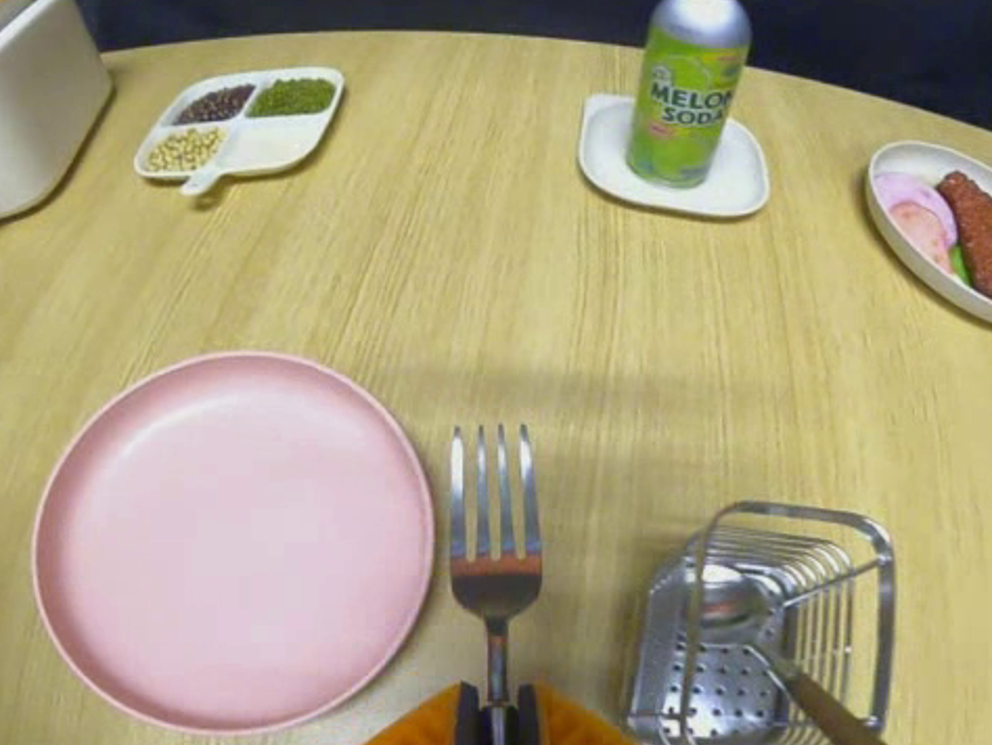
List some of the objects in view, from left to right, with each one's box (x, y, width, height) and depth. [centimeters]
1. pink plate: [33, 352, 402, 383]; 29.9 cm
2. white divided dish: [134, 67, 211, 115]; 43.3 cm
3. white divided dish: [578, 94, 192, 124]; 43.1 cm

